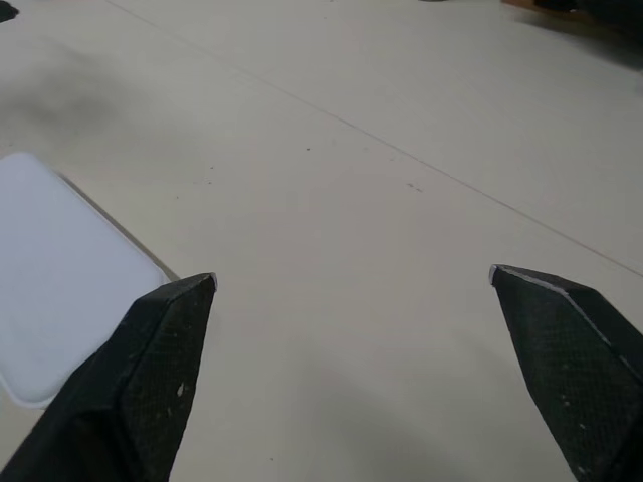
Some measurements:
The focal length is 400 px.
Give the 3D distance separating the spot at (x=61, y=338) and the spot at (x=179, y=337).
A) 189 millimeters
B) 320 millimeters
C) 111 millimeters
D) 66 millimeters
A
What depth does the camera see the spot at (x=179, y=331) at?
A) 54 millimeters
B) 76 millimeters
B
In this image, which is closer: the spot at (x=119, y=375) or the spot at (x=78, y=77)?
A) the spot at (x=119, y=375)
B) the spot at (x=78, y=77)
A
